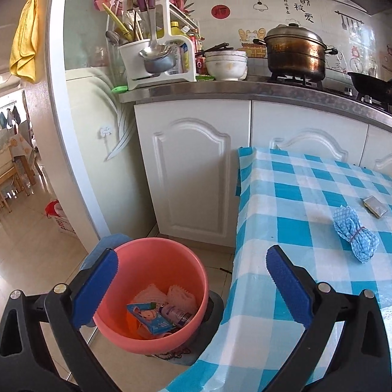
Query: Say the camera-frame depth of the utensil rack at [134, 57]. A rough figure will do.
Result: I'd say 41 cm.
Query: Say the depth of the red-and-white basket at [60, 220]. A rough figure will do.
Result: I'd say 100 cm.
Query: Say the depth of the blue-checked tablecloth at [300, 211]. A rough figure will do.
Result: I'd say 28 cm.
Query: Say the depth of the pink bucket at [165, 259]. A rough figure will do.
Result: I'd say 38 cm.
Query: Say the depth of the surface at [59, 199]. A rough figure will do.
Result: I'd say 61 cm.
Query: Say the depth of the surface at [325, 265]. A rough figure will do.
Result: I'd say 19 cm.
